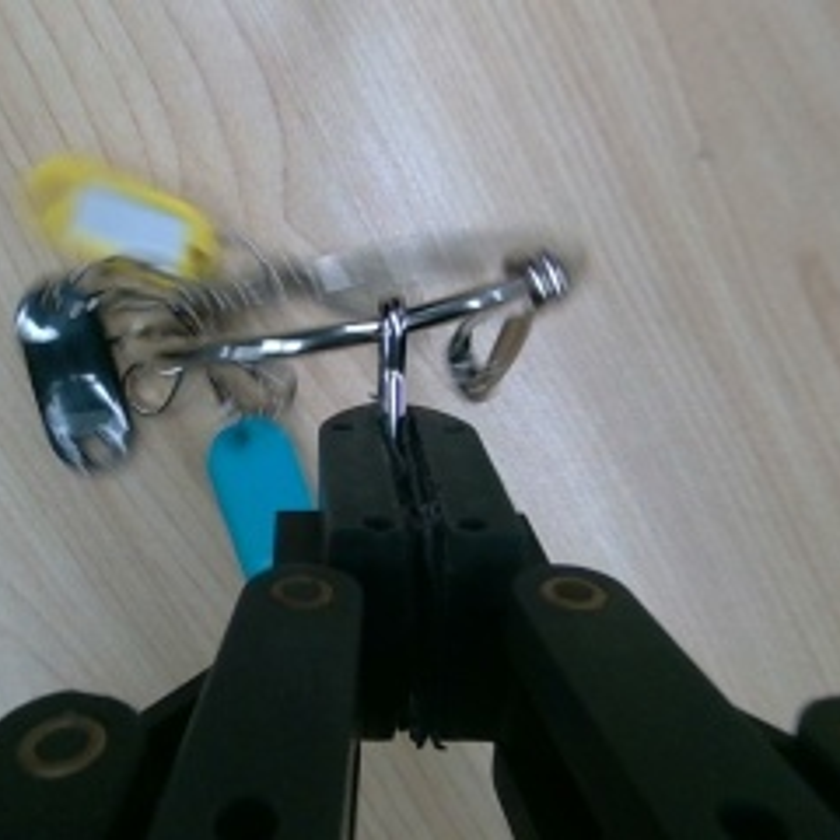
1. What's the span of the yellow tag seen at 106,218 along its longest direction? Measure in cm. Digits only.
5.0
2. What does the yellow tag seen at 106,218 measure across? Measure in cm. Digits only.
2.0
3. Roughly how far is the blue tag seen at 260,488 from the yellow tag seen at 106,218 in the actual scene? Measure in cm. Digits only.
7.5
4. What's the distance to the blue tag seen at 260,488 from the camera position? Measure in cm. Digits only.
18.5
